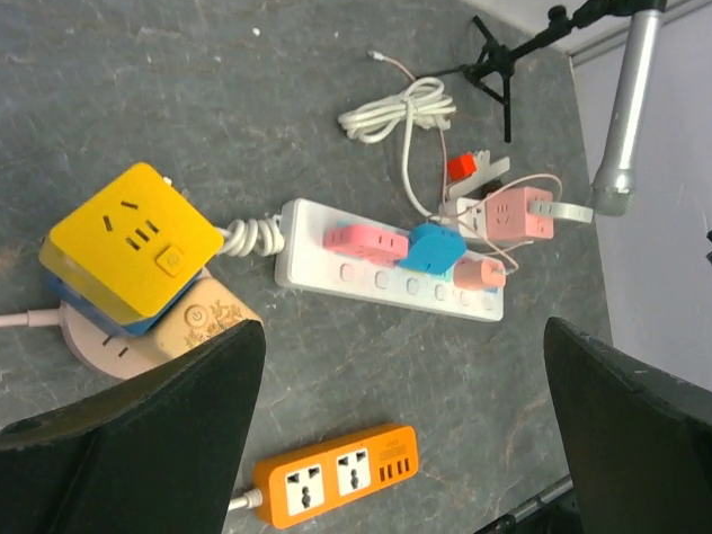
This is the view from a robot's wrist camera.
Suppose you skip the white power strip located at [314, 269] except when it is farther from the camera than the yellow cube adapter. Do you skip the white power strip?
no
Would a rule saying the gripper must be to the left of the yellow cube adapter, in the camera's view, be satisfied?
no
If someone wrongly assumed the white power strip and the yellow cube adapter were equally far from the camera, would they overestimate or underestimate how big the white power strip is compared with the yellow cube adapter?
underestimate
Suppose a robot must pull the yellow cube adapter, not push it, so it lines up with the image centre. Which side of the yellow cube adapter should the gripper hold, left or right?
right
